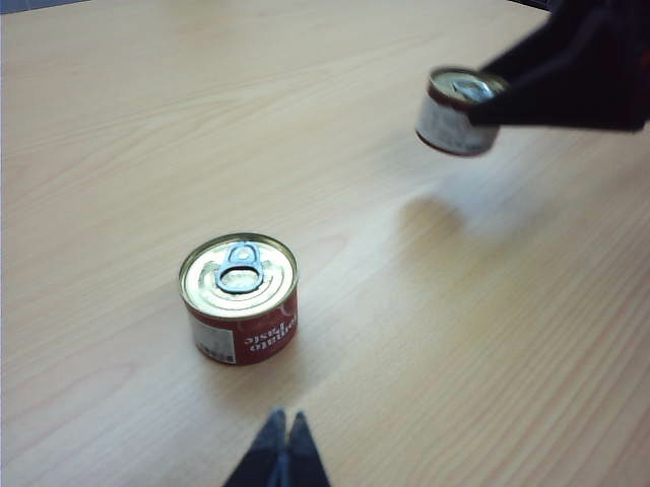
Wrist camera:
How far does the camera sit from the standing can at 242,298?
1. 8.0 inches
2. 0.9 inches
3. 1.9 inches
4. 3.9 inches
1

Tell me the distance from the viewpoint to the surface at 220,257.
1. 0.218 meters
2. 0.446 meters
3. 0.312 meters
1

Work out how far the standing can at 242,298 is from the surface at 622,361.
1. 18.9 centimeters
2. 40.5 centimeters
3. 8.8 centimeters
1

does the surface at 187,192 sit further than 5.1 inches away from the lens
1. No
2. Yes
2

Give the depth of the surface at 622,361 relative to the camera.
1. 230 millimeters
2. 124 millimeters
1

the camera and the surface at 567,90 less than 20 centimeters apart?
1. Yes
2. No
2

